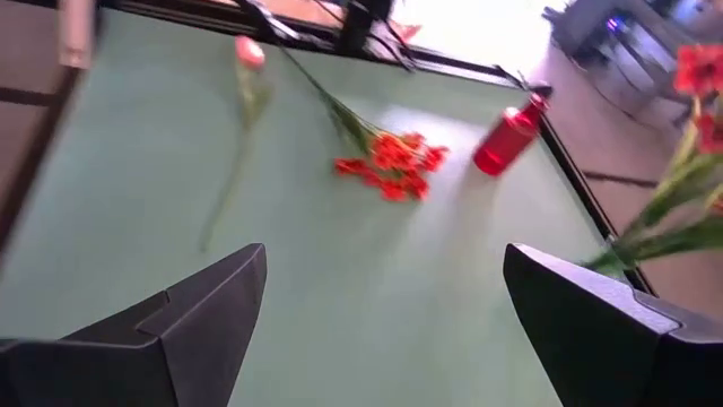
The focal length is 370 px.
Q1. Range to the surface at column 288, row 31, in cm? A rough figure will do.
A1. 58 centimeters.

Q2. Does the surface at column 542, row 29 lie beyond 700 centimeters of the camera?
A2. No.

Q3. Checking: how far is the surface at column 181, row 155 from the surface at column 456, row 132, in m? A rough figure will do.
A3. 0.42 meters.

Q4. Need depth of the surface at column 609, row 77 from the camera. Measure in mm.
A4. 3144 millimeters.

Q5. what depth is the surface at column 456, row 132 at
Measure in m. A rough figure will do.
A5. 0.61 meters.

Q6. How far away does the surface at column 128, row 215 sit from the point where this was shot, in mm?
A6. 355 millimeters.

